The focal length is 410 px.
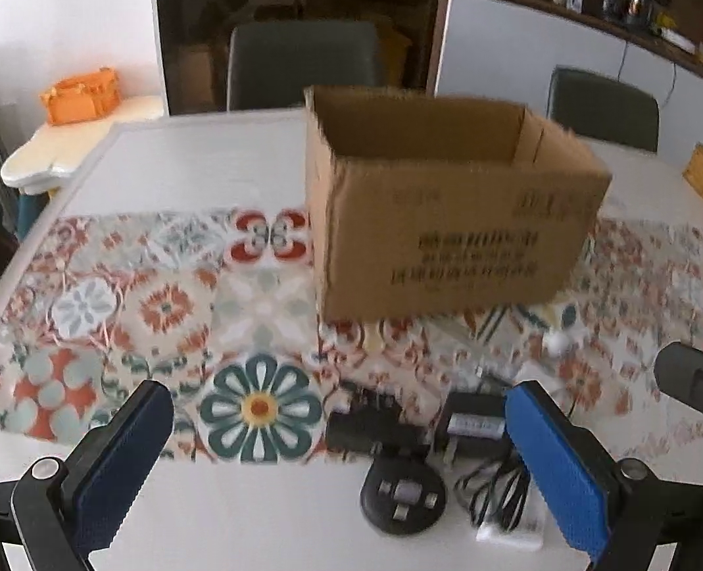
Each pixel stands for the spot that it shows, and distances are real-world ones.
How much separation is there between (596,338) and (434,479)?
9.23 inches

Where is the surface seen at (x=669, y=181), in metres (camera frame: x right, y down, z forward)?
(0.692, -0.216, 0.654)

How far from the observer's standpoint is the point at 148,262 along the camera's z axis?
0.374m

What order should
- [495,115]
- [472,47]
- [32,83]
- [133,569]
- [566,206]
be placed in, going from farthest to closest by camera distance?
[32,83], [472,47], [495,115], [566,206], [133,569]

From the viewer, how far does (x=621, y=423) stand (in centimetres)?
28.1

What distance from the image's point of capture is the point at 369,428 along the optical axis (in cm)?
25.0

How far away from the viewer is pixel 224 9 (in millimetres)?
957

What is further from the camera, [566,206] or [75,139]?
[75,139]

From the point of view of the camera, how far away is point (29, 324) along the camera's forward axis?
30.2cm

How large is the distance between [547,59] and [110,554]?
4.585ft

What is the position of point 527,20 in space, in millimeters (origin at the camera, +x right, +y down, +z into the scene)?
(518, -757, 901)

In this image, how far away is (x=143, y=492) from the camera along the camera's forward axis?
0.223m

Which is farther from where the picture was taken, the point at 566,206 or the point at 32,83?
the point at 32,83

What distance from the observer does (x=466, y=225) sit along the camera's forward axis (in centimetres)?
27.5

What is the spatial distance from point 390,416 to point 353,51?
0.892m

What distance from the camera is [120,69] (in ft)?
4.132

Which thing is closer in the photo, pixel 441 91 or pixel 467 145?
pixel 467 145

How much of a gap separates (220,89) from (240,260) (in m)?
1.018

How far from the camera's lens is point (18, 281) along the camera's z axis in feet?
1.102

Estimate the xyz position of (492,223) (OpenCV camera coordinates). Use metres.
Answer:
(0.103, -0.044, 0.278)

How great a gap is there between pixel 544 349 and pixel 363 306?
17.1 cm

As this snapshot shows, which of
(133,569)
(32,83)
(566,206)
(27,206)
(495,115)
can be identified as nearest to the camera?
(133,569)

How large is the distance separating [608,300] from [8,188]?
1.690 metres
